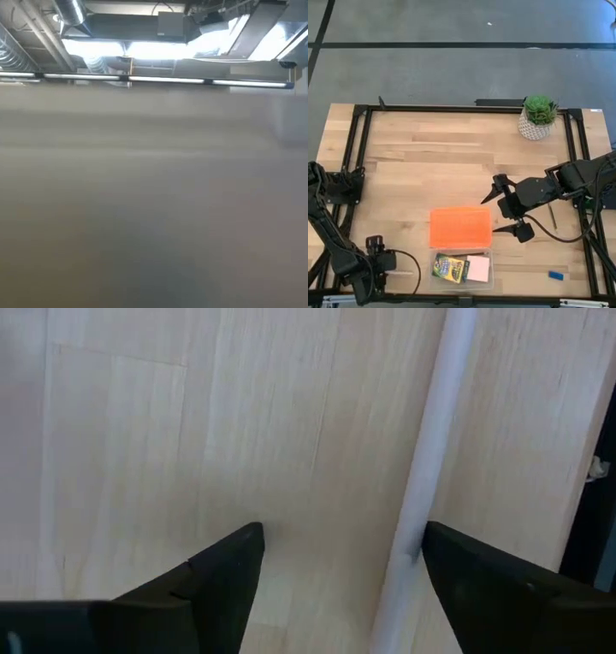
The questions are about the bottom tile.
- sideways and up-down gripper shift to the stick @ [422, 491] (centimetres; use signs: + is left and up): (-2.8, 1.7)
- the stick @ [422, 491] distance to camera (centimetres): 10.5
